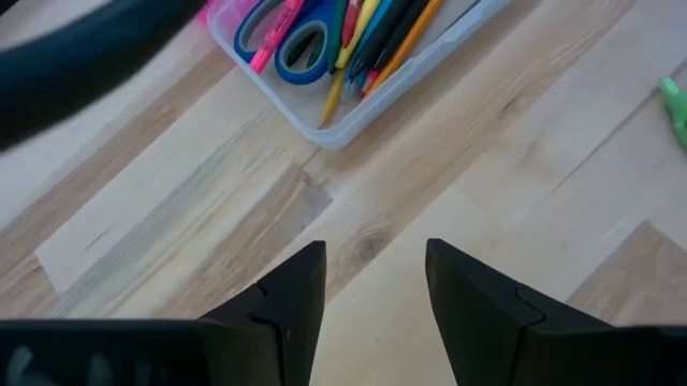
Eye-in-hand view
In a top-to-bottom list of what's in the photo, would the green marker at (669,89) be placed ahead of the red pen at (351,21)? no
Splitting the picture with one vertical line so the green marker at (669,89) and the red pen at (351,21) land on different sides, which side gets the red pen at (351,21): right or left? left
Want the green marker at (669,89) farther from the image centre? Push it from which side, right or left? left
